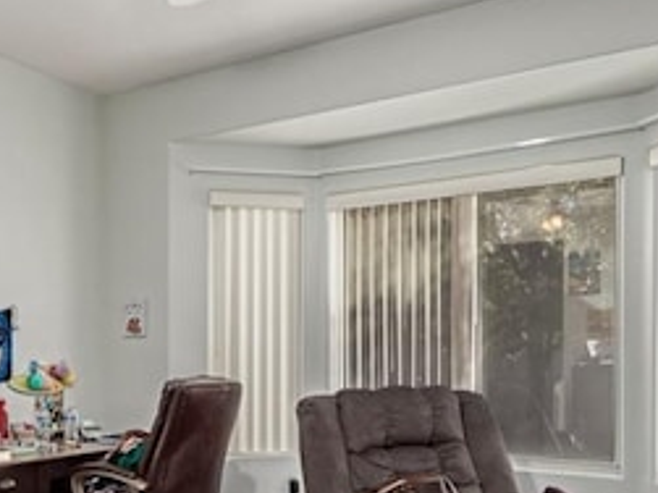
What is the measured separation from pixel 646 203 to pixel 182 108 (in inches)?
95.0

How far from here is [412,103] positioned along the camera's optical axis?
433cm

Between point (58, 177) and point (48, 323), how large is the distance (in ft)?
2.73

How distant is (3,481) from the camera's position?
3.43 meters

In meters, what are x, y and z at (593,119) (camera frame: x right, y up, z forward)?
(1.23, 0.58, 4.44)

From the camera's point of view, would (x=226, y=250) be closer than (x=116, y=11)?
No

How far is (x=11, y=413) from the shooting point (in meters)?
4.24

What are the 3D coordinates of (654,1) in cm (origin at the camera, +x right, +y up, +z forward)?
(123, 92, 369)

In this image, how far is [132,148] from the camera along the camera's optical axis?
500cm

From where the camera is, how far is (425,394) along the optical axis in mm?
3835

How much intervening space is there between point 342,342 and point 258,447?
784 millimetres

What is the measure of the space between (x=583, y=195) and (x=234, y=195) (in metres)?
1.84

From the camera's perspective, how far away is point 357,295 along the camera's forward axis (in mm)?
5045

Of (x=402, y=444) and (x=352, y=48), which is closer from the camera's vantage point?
(x=402, y=444)

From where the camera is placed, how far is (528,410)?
15.0ft

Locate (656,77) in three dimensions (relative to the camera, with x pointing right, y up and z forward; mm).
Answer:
(1396, 708, 4115)

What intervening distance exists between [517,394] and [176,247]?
78.7 inches

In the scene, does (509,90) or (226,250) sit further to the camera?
(226,250)

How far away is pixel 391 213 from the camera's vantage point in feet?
16.4

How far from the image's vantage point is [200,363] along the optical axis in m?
4.81

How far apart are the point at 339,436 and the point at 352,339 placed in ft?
5.11
